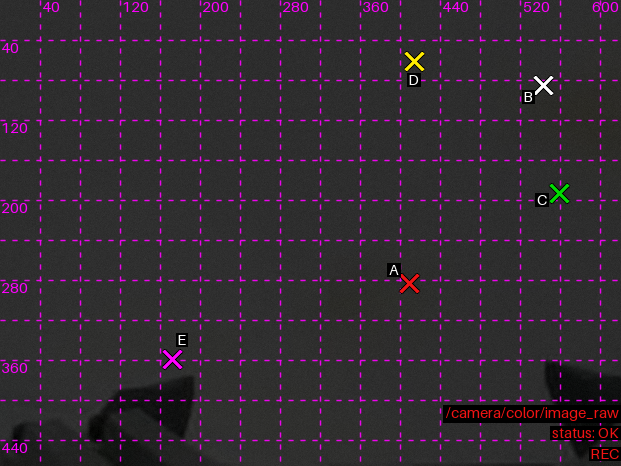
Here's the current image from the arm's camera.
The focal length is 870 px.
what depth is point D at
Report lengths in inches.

26.8 in.

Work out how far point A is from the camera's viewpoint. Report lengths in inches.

27.8 in.

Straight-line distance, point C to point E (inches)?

13.5 in.

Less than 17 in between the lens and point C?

No.

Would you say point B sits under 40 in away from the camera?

Yes.

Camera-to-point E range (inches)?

28.4 in.

